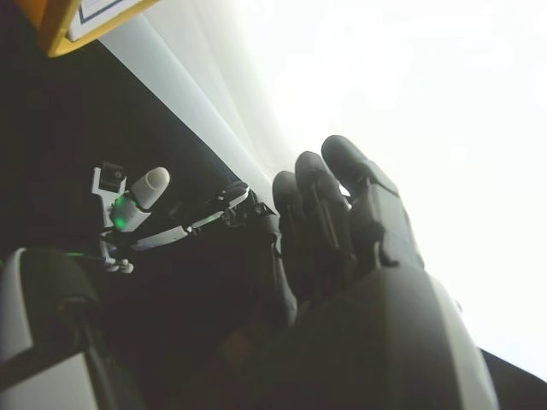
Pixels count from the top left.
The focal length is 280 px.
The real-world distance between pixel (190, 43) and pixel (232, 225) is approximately 288 millimetres.
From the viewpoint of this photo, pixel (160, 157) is 449 millimetres away.
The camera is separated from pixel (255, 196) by 532 millimetres.
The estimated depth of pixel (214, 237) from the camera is 511 millimetres.
